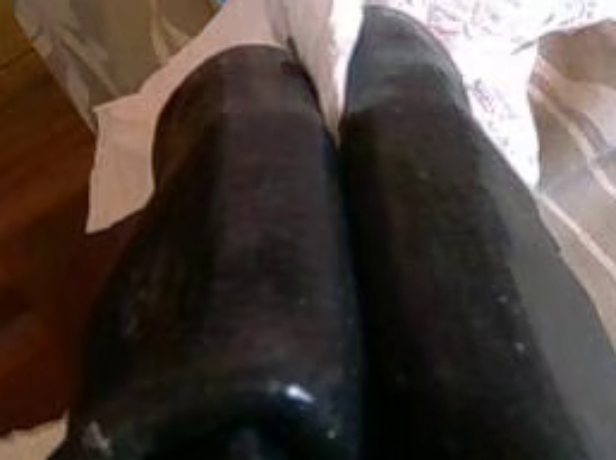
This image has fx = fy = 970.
Looking at this photo, what's the depth of the spot at (190,10)?
~7.3 inches
Depth reading at the spot at (32,317)?
~27.6 inches
What depth would a depth sensor at the camera report for the spot at (432,171)?
~2.6 inches
So how far is the spot at (32,317) from the spot at (595,125)?
~23.0 inches
What depth does the camera see the spot at (499,233) at?
~2.4 inches
I'd like the distance from the camera to the spot at (494,240).
~2.4 inches
Is the spot at (552,267) farther from the camera than the spot at (595,125)? Return a boolean.
false
